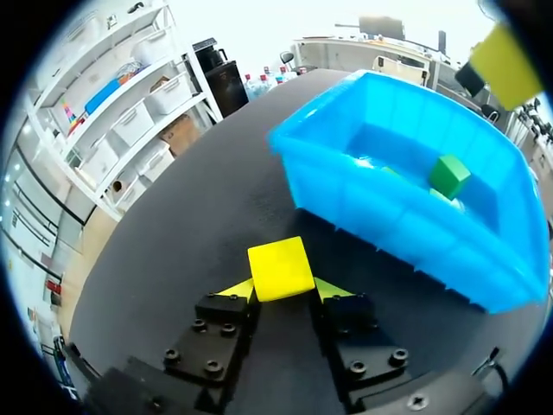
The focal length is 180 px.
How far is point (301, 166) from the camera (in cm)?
9.7
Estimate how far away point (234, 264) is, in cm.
13.6
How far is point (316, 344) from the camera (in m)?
0.095
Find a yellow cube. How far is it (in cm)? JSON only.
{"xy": [279, 264], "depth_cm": 9.1}
